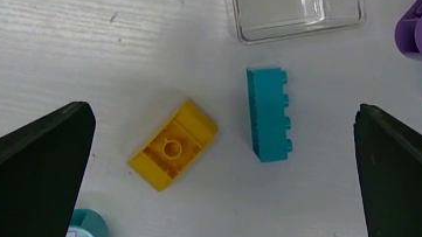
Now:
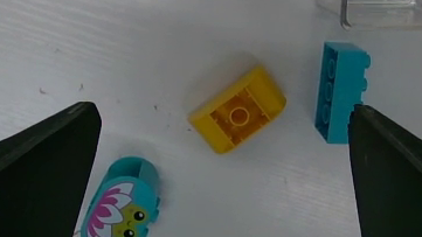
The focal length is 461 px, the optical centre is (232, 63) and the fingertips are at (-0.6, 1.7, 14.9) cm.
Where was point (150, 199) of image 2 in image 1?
out of view
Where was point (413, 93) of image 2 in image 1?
[341, 104]
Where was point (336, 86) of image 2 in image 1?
[258, 106]
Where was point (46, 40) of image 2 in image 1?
out of view
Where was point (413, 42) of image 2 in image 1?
[329, 55]
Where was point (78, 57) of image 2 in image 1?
[13, 117]
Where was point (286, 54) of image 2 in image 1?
[212, 84]
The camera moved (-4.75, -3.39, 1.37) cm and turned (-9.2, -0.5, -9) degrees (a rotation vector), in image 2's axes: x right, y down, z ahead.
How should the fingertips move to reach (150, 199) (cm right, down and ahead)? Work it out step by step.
Same point in image 1: out of view, so can't triangulate
Depth by eye ≈ 30.1 cm
Right of the camera = (x − centre x) × depth ÷ focal length = (150 − 232) × 30.1 ÷ 461 = -5.4 cm
Down from the camera = (y − centre y) × depth ÷ focal length = (199 − 63) × 30.1 ÷ 461 = 8.9 cm
From the fingertips = (right, down, depth) − fingertips = (-5.4, 8.9, 30.1) − (-0.6, 1.7, 14.9) = (-4.8, 7.2, 15.2) cm
Is that point where the fingertips would close? no
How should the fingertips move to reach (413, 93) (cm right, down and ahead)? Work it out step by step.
Same point in image 1: (341, 104)
Lens distortion: small
With the camera's turn undone = (341, 104) rotated by (9.2, 0.5, 9) degrees = (343, 47)
Shift in x = 343 − 413 = -70 px
Pixels from centre = 343 − 232 = 111 px
Depth = (focal length × move right − pixels from centre × move ahead) ÷ shift = (461 × (-4.75) − 111 × 1.37) ÷ (-70) = (-2189.75 − 152.07) ÷ (-70) = -2341.82 ÷ (-70) = 33.5 cm
Right of the camera = (x − centre x) × depth ÷ focal length = (413 − 232) × 33.5 ÷ 461 = 13.2 cm
Down from the camera = (y − centre y) × depth ÷ focal length = (93 − 63) × 33.5 ÷ 461 = 2.2 cm
From the fingertips = (right, down, depth) − fingertips = (13.2, 2.2, 33.5) − (-0.6, 1.7, 14.9) = (13.8, 0.5, 18.6) cm
Is that point where the fingertips would close? no
